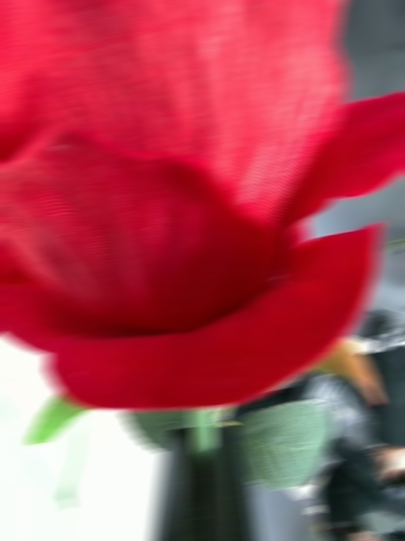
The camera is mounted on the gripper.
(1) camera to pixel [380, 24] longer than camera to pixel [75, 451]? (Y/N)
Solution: Y.
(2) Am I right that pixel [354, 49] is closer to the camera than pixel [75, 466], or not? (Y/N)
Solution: N.
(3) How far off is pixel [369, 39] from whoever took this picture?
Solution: 1.9 m.
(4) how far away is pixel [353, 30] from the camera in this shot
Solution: 1.8 m.
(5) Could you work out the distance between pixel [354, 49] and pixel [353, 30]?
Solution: 0.1 m.
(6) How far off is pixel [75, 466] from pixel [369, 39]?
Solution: 2.5 m.
